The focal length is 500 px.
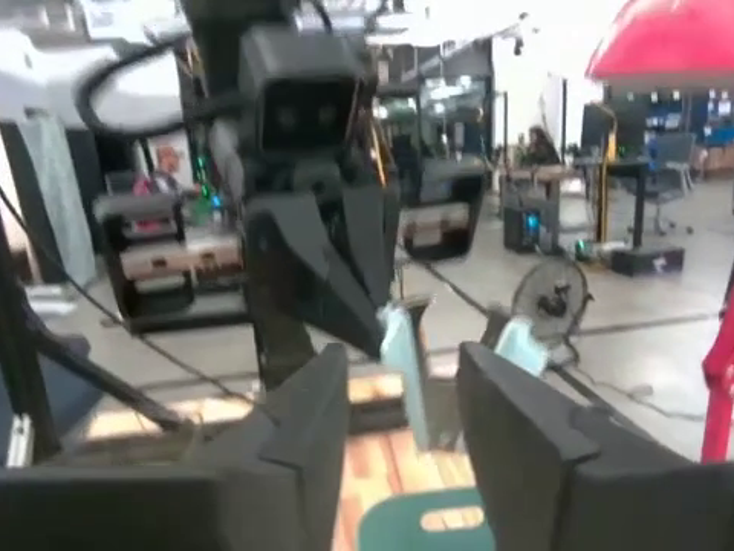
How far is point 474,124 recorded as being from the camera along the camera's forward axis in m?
5.50

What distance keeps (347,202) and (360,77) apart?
0.179 ft

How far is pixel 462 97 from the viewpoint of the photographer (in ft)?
17.92

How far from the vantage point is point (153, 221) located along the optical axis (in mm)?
209

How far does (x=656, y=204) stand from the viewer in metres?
4.74

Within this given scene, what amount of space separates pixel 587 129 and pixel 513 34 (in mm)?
1623

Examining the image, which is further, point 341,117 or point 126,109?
point 126,109

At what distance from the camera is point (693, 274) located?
4.25m

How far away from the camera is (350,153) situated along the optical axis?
9.79 inches

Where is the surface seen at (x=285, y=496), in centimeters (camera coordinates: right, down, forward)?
(-0.8, 2.2, 5.0)

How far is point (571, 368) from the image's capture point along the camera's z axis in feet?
9.20

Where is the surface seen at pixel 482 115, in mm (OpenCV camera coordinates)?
(1268, -1758, 5468)

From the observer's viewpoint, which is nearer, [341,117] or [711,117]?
[341,117]

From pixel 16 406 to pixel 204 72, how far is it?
0.62 meters

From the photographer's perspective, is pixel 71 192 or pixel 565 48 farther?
pixel 565 48

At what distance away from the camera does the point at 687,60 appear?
23.8 cm

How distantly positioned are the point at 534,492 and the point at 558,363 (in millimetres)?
3027

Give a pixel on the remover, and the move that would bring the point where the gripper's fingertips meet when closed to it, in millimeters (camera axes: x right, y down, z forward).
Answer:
[402,355], offset (2, 7, 53)
